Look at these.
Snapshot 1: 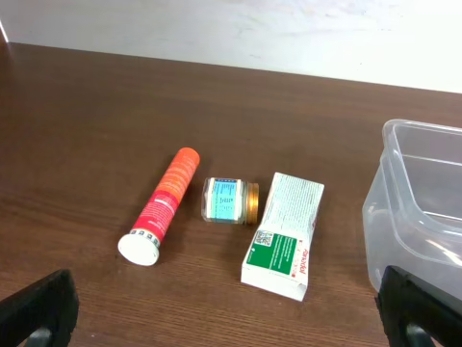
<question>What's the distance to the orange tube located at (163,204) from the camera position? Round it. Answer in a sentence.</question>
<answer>Looking through the camera, the orange tube located at (163,204) is about 28cm away.</answer>
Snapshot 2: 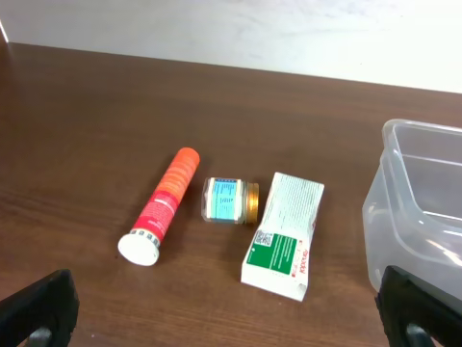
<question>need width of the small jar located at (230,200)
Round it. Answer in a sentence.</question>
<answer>A gripper closing on the small jar located at (230,200) needs an opening of about 5cm.</answer>
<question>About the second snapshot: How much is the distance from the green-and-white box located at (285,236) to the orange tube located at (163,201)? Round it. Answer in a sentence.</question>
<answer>The Euclidean distance from the green-and-white box located at (285,236) to the orange tube located at (163,201) measures 11cm.</answer>
